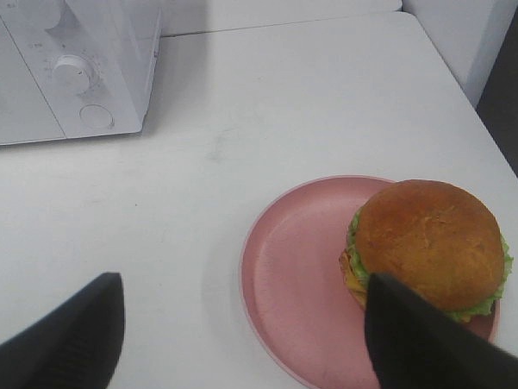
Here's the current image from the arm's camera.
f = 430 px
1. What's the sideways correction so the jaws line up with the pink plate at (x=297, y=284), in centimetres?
The side-to-side move that centers the gripper on the pink plate at (x=297, y=284) is 5.0 cm right.
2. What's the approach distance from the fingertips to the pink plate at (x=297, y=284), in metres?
The along-axis distance from the fingertips to the pink plate at (x=297, y=284) works out to 0.225 m.
